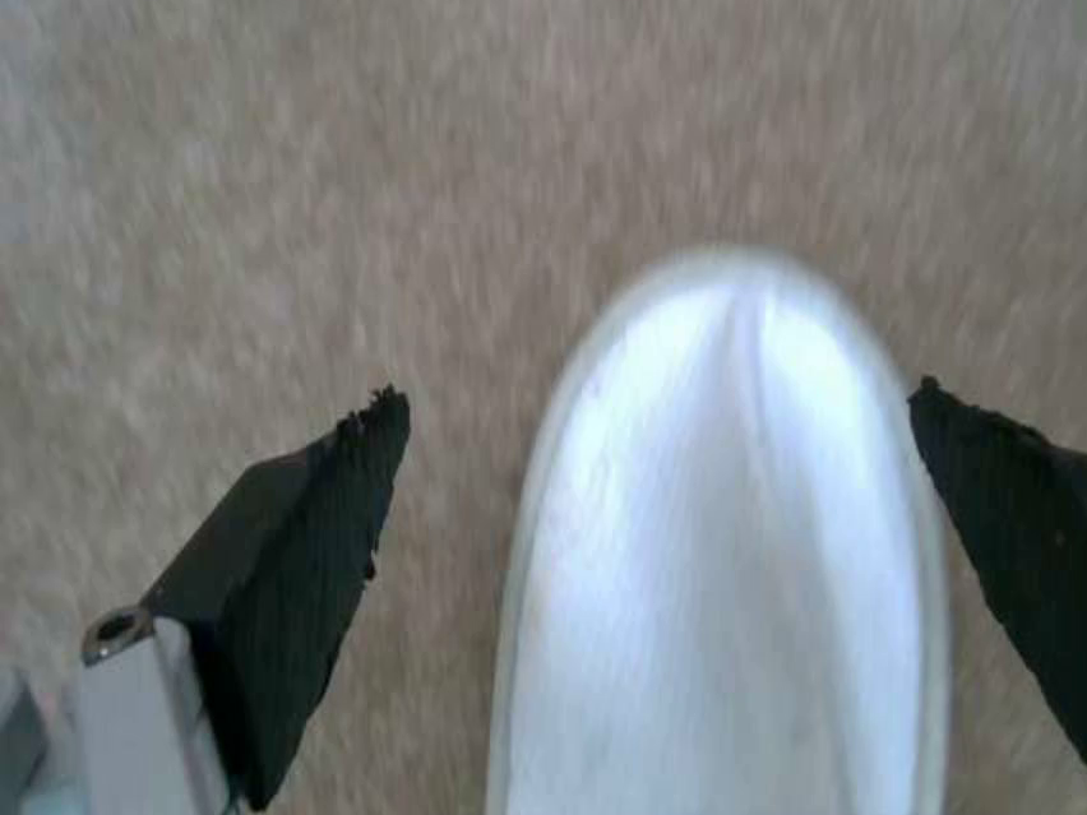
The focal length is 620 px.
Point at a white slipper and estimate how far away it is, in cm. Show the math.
Location: (725, 648)
Opposite edges: (517, 534), (940, 534)
Size in pixels = 940 - 517 = 423 px
Real size: about 11.4 cm
Depth = focal length * real size / size in pixels = 620 * 11.4 / 423 = 16.7 cm
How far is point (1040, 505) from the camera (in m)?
0.09
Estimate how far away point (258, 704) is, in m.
0.07
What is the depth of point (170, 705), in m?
0.06
